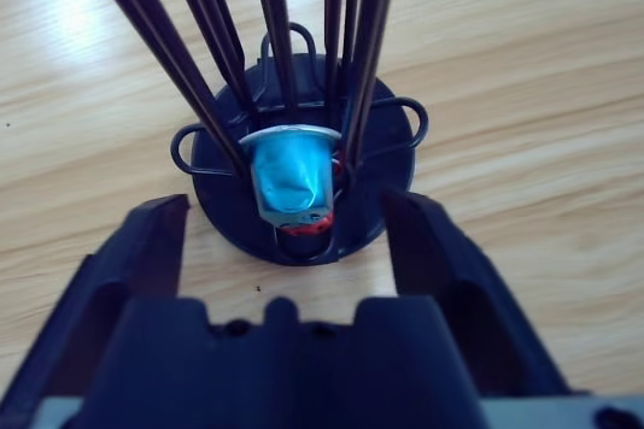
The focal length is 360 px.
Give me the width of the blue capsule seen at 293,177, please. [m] 0.026 meters.
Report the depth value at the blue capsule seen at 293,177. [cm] 10.7 centimeters.
